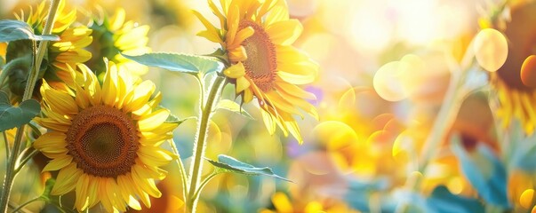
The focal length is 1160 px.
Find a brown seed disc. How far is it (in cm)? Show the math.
Location: (103, 141)
Endpoints: (77, 114), (130, 169)
Size in the image = √((130 - 77)² + (169 - 114)²) = 76 px
Actual size ≈ 9.6 cm
Distance = focal length · actual size / size in the image = 1160 · 9.6 / 76 = 146.5 cm
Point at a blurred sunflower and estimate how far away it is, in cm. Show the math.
Location: (118, 43)
Endpoints: (92, 24), (148, 68)
Size in the image = √((148 - 92)² + (68 - 24)²) = 71 px
Actual size ≈ 10.1 cm
Distance = focal length · actual size / size in the image = 1160 · 10.1 / 71 = 165.0 cm
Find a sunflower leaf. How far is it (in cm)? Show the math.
Location: (179, 62)
Endpoints: (122, 54), (223, 67)
Size in the image = √((223 - 122)² + (67 - 54)²) = 102 px
Actual size ≈ 11.6 cm
Distance = focal length · actual size / size in the image = 1160 · 11.6 / 102 = 131.9 cm
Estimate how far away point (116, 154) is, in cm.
147.4
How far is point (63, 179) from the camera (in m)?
1.45
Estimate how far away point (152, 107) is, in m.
1.42
